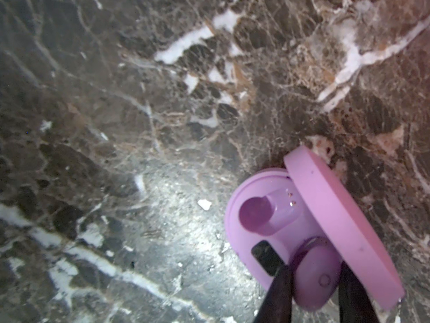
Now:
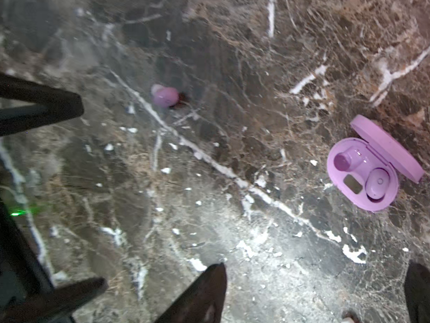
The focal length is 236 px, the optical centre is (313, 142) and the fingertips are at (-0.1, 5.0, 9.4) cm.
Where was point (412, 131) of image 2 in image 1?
[381, 162]
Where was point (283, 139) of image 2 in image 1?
[140, 156]
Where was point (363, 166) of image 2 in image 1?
[292, 228]
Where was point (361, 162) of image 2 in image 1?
[291, 220]
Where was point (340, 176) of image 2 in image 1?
[248, 241]
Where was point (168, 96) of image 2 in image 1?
out of view
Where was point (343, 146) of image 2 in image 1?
[259, 187]
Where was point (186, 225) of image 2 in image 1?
out of view
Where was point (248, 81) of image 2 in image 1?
[49, 16]
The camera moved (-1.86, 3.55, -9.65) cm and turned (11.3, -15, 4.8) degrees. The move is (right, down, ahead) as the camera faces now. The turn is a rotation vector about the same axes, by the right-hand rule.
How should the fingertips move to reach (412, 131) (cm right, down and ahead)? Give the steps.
In image 1: (381, 162)
Lens distortion: small
Corrected for the turn = (381, 162) rotated by (-11.3, 15, -4.8) degrees = (464, 206)
Shift in y = 206 - 131 = 75 px
Pixels from centre = 206 - 142 = 64 px
Depth = (focal length × move down - pixels from centre × move ahead) / shift = (236 × 3.55 - 64 × (-9.65)) / 75 = (837.8 - (-617.6)) / 75 = 1455.4 / 75 = 19.4 cm
Right of the camera = (x - centre x) × depth / focal length = (412 - 313) × 19.4 / 236 = 8.1 cm
Down from the camera = (y - centre y) × depth / focal length = (131 - 142) × 19.4 / 236 = -0.9 cm
Offset = (right, down, depth) - fingertips = (8.1, -0.9, 19.4) - (-0.1, 5.0, 9.4) = (8.2, -5.9, 10.0) cm
Is that point where the fingertips would close? no
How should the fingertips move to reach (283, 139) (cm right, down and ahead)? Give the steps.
In image 1: (140, 156)
Lens distortion: small
Corrected for the turn = (140, 156) rotated by (-11.3, 15, -4.8) degrees = (221, 210)
Shift in y = 210 - 139 = 71 px
Pixels from centre = 210 - 142 = 68 px
Depth = (focal length × move down - pixels from centre × move ahead) / shift = (236 × 3.55 - 68 × (-9.65)) / 71 = (837.8 - (-656.2)) / 71 = 1494 / 71 = 21.0 cm
Right of the camera = (x - centre x) × depth / focal length = (283 - 313) × 21.0 / 236 = -2.7 cm
Down from the camera = (y - centre y) × depth / focal length = (139 - 142) × 21.0 / 236 = -0.3 cm
Offset = (right, down, depth) - fingertips = (-2.7, -0.3, 21.0) - (-0.1, 5.0, 9.4) = (-2.6, -5.3, 11.6) cm
Is that point where the fingertips would close? no
